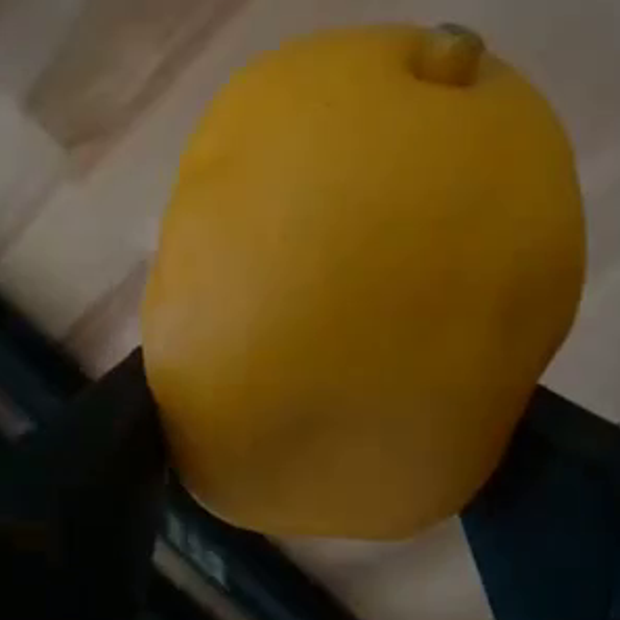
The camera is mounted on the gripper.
Check whether the fruit measures more than 7 centimetres from side to side. Yes or no?
=> No
